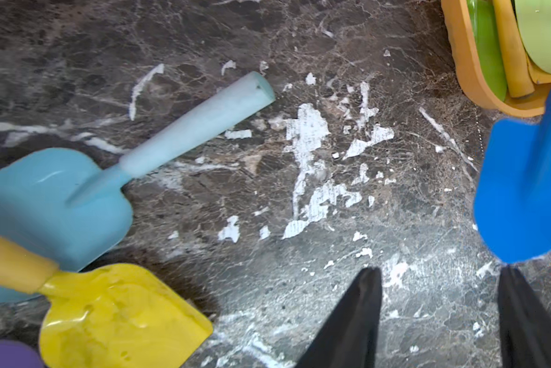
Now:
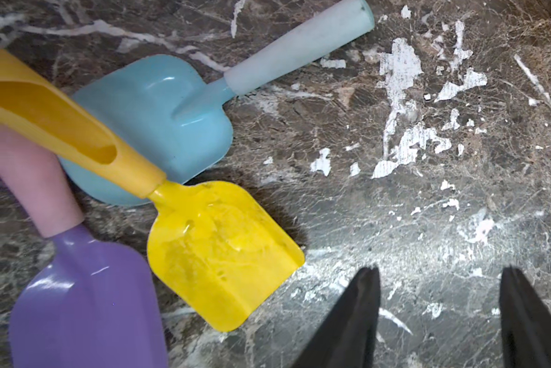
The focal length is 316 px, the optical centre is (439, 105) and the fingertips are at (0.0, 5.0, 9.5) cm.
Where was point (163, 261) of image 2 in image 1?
[59, 352]
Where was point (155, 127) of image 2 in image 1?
[47, 218]
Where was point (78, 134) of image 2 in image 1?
out of view
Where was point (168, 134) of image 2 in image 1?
[62, 223]
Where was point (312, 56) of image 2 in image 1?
[212, 133]
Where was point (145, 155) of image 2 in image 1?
[33, 248]
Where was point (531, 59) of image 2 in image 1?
[435, 110]
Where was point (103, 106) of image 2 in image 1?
out of view
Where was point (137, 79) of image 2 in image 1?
[25, 175]
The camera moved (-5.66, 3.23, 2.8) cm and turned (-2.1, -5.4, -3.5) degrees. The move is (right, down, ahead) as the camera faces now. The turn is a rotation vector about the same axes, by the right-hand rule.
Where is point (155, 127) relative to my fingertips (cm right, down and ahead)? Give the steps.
Match in image 1: (47, 218)
Lens distortion: small, but non-square pixels can throw off triangulation
Depth: about 19.9 cm
Right of the camera = (x - centre x) * depth / focal length = (155 - 439) * 19.9 / 316 = -17.9 cm
Down from the camera = (y - centre y) * depth / focal length = (127 - 105) * 19.9 / 316 = 1.4 cm
Offset = (right, down, depth) - fingertips = (-17.9, 1.4, 19.9) - (0.0, 5.0, 9.5) = (-17.9, -3.6, 10.4) cm
Between the fingers? no
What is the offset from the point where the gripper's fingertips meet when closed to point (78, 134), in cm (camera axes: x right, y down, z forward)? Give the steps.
Match in image 1: out of view, so can't triangulate
Depth: about 16.5 cm
Right of the camera: about -19.0 cm
Down from the camera: about 1.4 cm
Offset = (right, down, depth) - fingertips = (-19.0, 1.4, 16.5) - (0.0, 5.0, 9.5) = (-19.0, -3.6, 7.0) cm
Between the fingers? no
